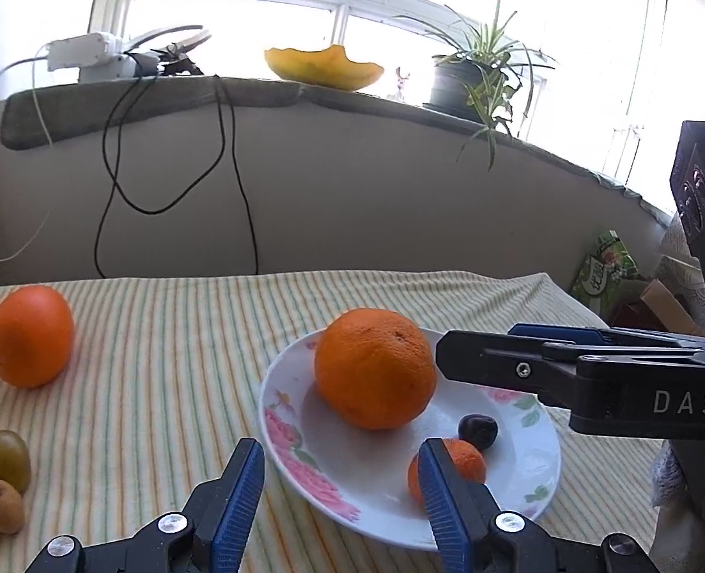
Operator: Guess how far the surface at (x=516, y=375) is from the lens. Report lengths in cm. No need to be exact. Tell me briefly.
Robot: The surface at (x=516, y=375) sits 12 cm from the camera.
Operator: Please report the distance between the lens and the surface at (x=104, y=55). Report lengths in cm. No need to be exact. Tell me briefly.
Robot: The z-distance from the camera to the surface at (x=104, y=55) is 38 cm.
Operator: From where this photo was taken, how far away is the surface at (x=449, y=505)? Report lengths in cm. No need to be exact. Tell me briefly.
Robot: The camera sees the surface at (x=449, y=505) at a depth of 8 cm.
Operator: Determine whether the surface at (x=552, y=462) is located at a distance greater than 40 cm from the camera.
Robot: No
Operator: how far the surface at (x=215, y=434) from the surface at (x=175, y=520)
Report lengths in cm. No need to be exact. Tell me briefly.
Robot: The estimated distance from the surface at (x=175, y=520) to the surface at (x=215, y=434) is 14 cm.
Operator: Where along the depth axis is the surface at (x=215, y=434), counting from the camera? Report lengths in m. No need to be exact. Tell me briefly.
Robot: From the lens, the surface at (x=215, y=434) is about 0.20 m away.
